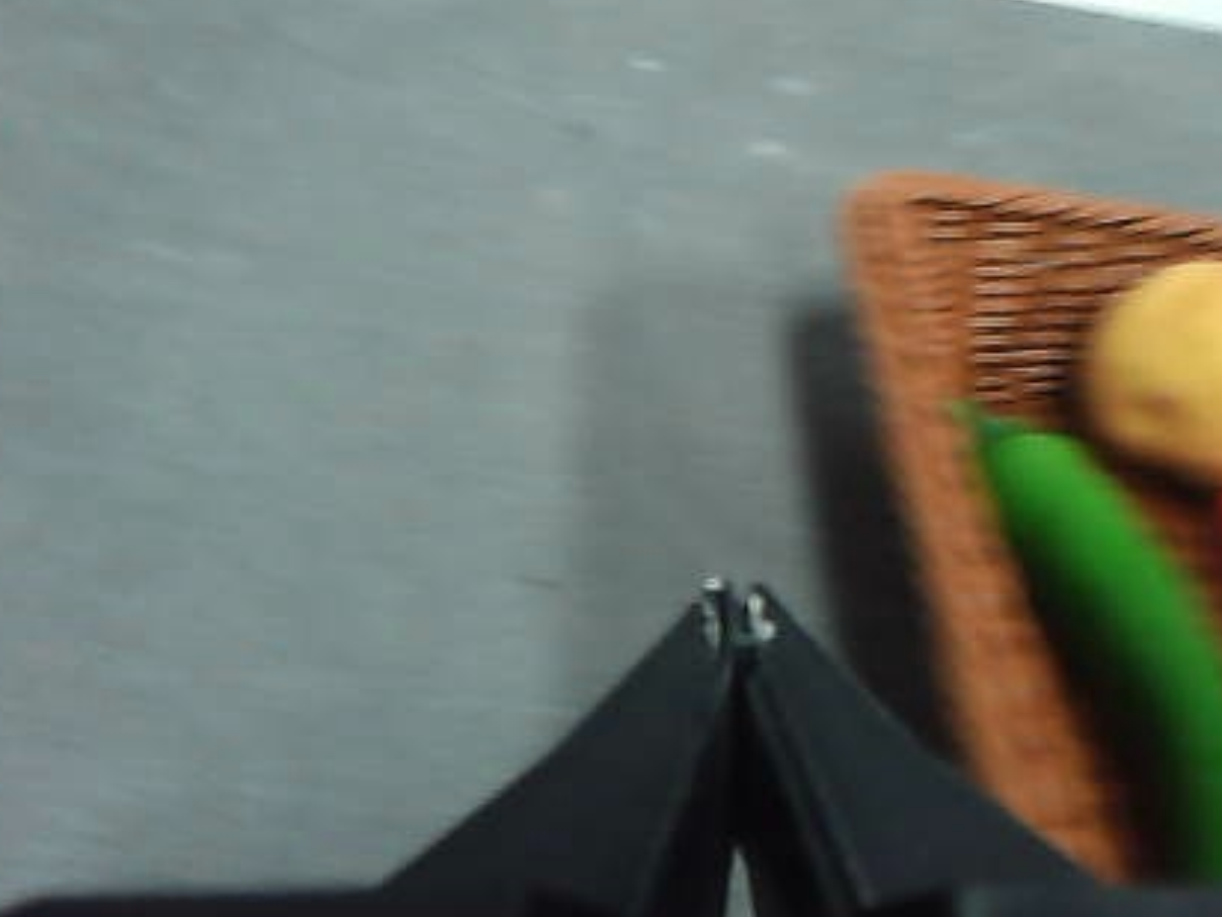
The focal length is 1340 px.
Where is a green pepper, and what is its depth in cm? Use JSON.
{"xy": [1125, 621], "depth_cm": 27.3}
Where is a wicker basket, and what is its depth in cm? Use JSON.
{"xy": [983, 280], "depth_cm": 38.5}
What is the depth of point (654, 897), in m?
0.081
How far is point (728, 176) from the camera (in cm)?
49.6
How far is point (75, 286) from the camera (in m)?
0.351
